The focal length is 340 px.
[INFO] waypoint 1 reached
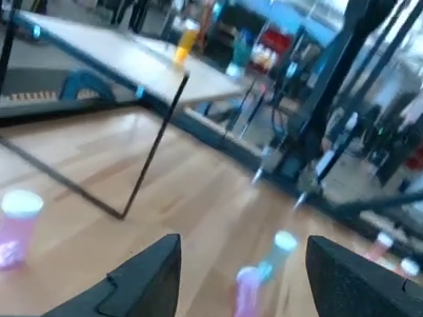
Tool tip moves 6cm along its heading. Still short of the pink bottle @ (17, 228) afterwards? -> Yes.
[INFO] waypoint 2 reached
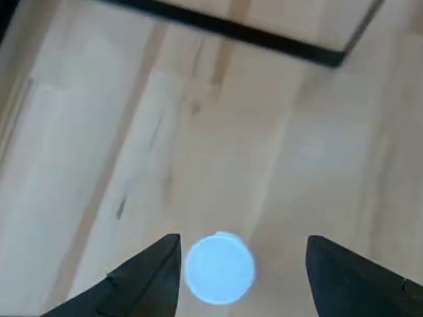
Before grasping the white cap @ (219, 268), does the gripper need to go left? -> Yes.
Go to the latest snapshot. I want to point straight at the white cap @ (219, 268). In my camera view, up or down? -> Direction: down.
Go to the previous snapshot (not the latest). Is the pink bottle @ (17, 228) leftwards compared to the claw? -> Yes.
